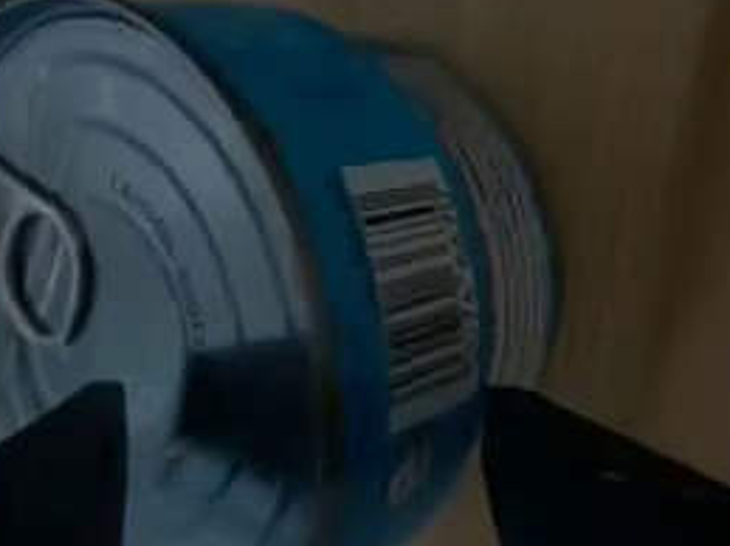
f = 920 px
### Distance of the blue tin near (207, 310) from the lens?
10.3 cm

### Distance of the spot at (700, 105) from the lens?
17.1 cm

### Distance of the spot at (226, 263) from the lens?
10.2 cm

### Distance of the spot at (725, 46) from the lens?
16.8 cm

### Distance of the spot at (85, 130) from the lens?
11.0 cm

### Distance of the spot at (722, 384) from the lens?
17.6 cm

